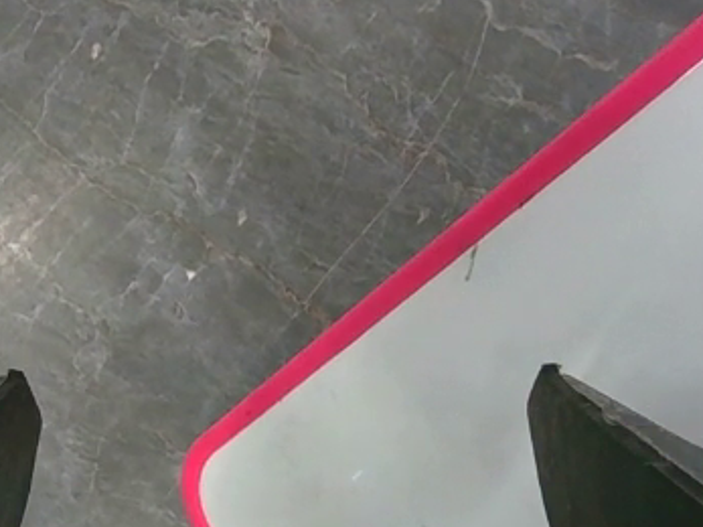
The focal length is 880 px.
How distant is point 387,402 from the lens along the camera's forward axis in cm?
19.3

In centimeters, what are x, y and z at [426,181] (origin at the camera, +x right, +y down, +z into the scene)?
(2.3, -2.6, 28.4)

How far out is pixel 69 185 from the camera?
27.6 centimetres

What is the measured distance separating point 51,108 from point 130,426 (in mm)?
106

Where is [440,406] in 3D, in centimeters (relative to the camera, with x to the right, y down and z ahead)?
(1.9, 3.1, 18.8)

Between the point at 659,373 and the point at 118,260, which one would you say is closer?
the point at 659,373

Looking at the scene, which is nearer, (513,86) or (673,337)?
(673,337)

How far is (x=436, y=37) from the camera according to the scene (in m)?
0.29

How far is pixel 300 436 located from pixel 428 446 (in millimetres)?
32

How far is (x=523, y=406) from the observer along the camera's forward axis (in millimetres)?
181

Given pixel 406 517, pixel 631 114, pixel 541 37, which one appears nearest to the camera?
pixel 631 114

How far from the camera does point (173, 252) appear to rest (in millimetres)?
275

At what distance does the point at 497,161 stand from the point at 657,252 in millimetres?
132

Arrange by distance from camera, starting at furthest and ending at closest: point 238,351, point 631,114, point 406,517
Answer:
1. point 238,351
2. point 406,517
3. point 631,114

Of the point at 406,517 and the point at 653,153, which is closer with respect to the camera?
the point at 653,153

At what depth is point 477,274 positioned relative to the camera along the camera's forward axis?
17.4 centimetres

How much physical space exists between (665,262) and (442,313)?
0.04 m

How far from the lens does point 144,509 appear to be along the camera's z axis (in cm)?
26.3

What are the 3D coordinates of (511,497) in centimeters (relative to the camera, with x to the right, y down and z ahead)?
(3.4, 5.1, 19.0)

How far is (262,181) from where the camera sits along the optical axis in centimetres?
28.1

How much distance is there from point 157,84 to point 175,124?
1.5cm

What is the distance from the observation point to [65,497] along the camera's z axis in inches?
10.32
